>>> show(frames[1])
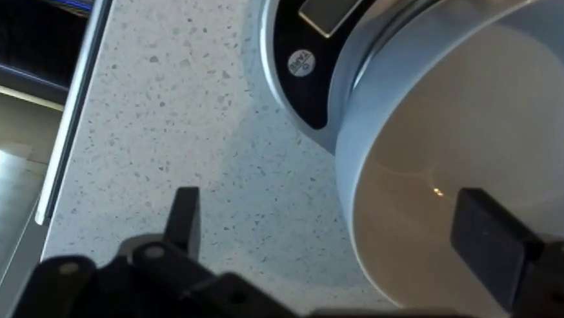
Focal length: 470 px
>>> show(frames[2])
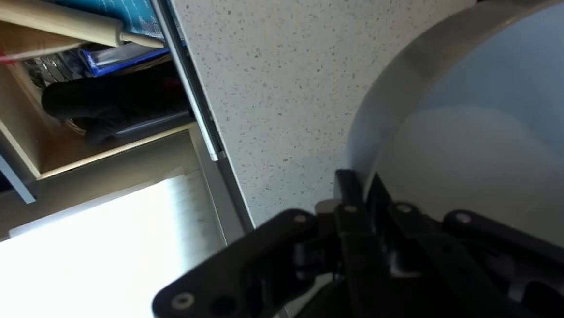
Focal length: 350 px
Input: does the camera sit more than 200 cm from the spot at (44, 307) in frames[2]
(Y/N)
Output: N.
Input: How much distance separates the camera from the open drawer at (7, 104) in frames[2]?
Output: 82.0 cm.
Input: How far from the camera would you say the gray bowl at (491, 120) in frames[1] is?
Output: 28.5 cm.
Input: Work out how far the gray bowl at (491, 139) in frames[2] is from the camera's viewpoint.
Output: 21.6 cm.
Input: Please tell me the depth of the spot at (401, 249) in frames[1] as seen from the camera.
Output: 27.9 cm.
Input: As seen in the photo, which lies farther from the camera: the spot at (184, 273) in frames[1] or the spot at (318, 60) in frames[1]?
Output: The spot at (318, 60) in frames[1].
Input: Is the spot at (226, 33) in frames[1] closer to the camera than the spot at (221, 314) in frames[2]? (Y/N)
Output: N.
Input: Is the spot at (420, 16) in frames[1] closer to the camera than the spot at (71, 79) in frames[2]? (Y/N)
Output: Y.
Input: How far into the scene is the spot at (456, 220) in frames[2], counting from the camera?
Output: 11.8 cm.
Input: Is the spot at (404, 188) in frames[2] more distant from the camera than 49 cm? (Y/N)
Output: N.
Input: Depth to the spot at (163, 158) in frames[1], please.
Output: 29.8 cm.
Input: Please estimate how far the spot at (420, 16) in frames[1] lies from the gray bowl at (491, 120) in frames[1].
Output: 9.3 cm.
